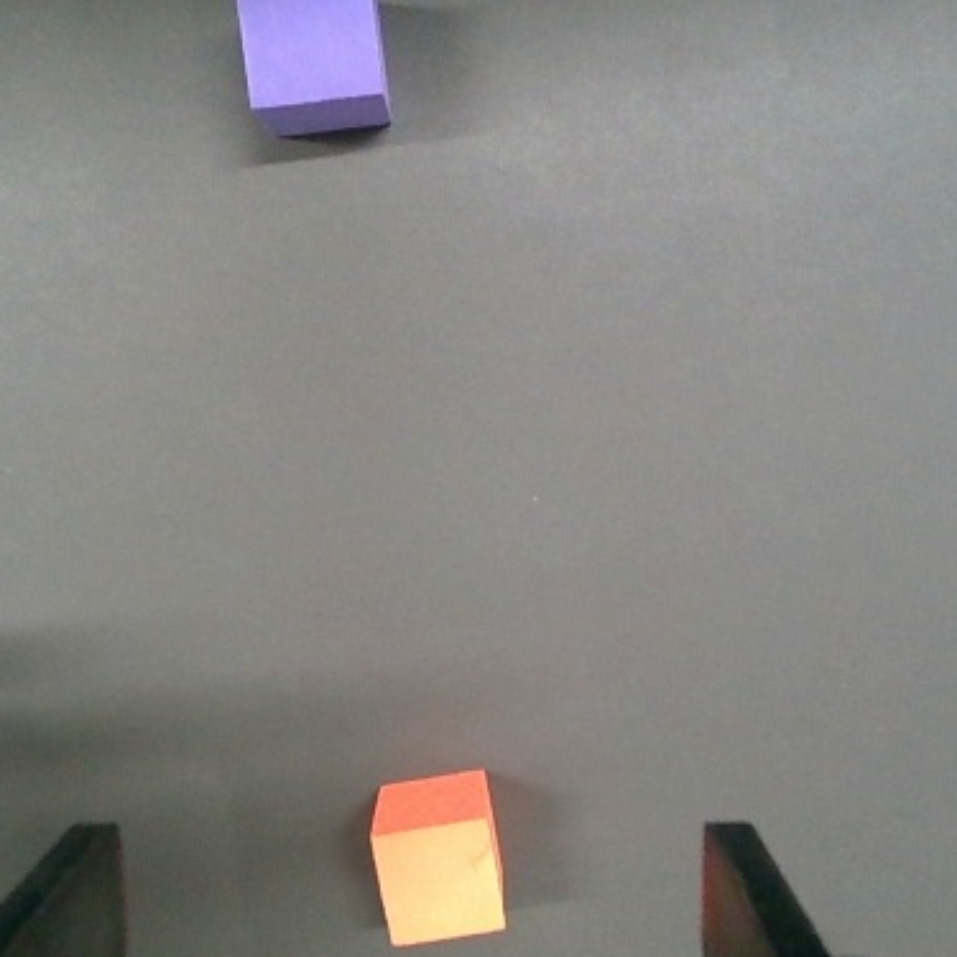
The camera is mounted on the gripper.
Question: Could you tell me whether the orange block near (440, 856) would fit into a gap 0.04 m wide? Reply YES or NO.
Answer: NO

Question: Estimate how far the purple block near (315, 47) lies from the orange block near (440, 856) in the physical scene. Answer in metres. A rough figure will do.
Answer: Around 0.40 m, point to point.

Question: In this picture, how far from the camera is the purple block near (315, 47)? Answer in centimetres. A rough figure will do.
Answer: It's about 45 cm away.

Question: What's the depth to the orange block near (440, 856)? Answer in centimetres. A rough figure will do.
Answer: Around 50 cm.

